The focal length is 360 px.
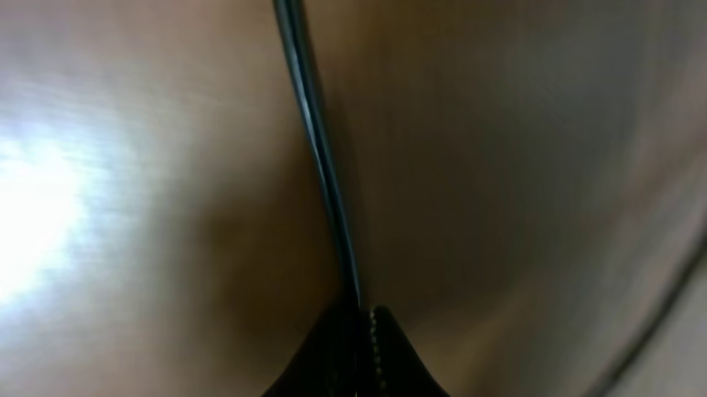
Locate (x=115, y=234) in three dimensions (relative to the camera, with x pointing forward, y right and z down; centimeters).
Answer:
(7.4, -5.0, 0.7)

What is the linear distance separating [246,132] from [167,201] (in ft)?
0.072

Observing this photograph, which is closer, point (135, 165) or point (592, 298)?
point (135, 165)

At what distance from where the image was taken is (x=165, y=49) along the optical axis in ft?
0.221

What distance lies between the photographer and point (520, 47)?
93 mm

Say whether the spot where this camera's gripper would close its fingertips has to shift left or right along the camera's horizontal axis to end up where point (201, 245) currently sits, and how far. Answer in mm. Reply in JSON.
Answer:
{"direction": "left", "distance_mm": 34}

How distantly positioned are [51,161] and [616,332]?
19.6cm

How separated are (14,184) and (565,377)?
18.6 cm

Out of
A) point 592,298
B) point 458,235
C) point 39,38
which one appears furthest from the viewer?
point 592,298

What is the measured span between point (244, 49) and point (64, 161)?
4.1 cm

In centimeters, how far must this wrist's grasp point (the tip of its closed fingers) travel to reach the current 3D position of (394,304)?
1.5

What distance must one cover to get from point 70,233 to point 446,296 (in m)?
0.096

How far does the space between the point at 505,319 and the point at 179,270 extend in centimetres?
10.3

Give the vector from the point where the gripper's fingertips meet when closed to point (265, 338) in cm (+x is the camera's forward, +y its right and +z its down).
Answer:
(-0.2, -2.3, 0.2)

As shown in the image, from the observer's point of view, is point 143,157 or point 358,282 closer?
point 143,157

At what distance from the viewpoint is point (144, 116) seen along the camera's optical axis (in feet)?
0.228

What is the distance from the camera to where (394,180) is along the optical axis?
0.091 meters

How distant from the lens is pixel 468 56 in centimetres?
8.9

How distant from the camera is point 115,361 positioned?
3.25 inches

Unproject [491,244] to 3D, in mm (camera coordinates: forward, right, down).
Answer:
(110, 41, 14)

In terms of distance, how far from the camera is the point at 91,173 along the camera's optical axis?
7.0cm

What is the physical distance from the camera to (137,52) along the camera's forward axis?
6.6 centimetres

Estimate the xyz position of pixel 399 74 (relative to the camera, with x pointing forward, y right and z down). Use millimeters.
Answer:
(84, 10, -29)

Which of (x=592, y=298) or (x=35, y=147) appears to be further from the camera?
(x=592, y=298)

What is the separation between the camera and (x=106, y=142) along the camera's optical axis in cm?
6.9

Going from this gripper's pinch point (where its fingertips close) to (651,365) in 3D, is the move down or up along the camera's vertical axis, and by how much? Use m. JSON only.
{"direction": "down", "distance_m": 0.045}

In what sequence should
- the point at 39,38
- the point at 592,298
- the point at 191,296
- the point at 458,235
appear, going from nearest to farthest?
the point at 39,38 < the point at 191,296 < the point at 458,235 < the point at 592,298
